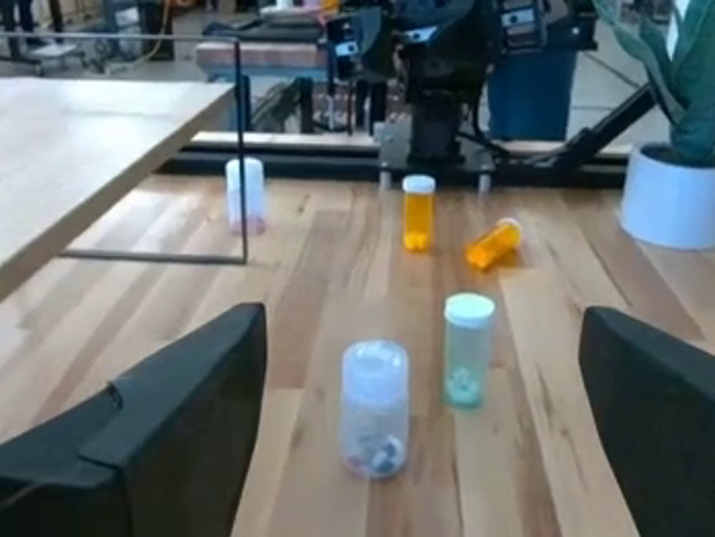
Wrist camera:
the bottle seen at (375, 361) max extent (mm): 68
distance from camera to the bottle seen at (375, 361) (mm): 324
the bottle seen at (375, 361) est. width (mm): 32
